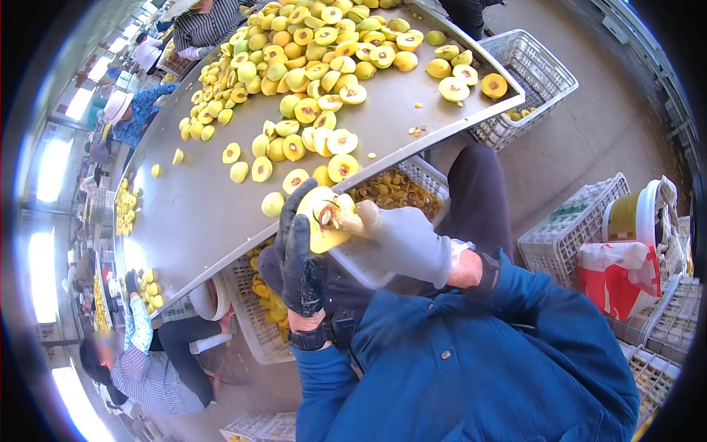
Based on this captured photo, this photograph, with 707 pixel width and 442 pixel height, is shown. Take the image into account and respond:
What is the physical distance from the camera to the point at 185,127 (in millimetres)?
664

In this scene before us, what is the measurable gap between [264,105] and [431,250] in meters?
0.671

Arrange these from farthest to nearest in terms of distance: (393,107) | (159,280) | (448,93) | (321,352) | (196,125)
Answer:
(159,280) > (196,125) > (393,107) > (448,93) > (321,352)

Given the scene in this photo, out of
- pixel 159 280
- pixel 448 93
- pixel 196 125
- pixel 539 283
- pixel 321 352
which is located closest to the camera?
pixel 539 283

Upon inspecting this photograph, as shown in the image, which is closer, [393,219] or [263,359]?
[393,219]

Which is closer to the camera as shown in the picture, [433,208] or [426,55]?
[426,55]

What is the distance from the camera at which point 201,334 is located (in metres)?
0.782

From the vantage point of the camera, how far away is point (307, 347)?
28.4 centimetres

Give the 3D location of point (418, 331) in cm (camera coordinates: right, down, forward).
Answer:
(8.1, 15.2, 30.2)

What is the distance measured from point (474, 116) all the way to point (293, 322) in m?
0.493

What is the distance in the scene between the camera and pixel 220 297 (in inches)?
30.07

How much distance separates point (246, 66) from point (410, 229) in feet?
2.384

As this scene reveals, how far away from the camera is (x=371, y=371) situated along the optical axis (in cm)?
27.0

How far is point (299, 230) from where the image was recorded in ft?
0.754

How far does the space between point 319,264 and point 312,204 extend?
0.080m

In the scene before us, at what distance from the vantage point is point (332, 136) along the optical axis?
0.472 m

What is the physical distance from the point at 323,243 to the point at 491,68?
576mm

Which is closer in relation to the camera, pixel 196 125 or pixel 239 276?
pixel 196 125

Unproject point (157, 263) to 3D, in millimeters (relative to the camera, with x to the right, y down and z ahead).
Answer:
(-942, 159, 701)

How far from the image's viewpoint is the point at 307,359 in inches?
11.39

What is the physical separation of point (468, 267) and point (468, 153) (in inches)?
10.93

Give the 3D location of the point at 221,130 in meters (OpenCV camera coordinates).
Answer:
(-0.506, -0.348, 0.634)

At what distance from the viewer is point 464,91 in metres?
0.410
